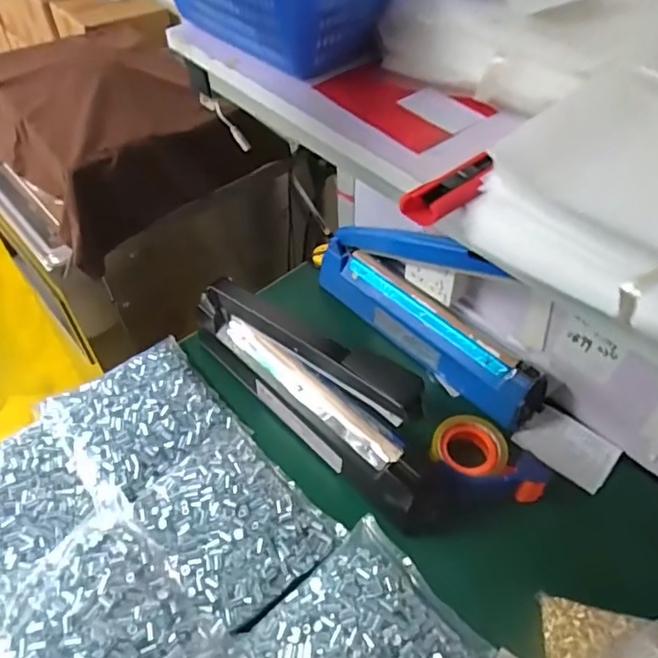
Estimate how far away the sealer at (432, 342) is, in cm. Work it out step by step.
Edge pixels: (335, 230), (544, 402)
Physical size ≈ 38.1 cm
Size in pixels = √((544 - 335)² + (402 - 230)²) = 271 px
Focal length ≈ 570 px
Distance = focal length · physical size / size in pixels = 570 · 38.1 / 271 = 80.1 cm
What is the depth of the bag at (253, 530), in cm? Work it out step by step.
Edge pixels: (175, 465), (285, 590)
Physical size ≈ 20.5 cm
Size in pixels = √((285 - 175)² + (590 - 465)²) = 167 px
Distance = focal length · physical size / size in pixels = 570 · 20.5 / 167 = 70.0 cm
